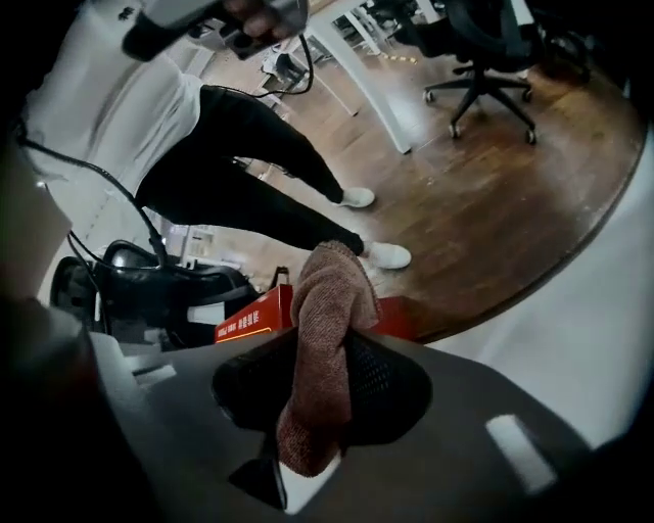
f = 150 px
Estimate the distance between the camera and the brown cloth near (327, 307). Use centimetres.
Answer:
9.3
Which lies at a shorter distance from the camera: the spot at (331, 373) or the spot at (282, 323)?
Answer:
spot at (331, 373)
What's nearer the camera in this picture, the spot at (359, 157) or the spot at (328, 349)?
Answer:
spot at (328, 349)
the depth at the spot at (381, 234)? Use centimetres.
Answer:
67.2
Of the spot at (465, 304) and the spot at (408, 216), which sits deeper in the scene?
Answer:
spot at (408, 216)
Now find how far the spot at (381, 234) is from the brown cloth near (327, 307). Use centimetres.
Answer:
64.5
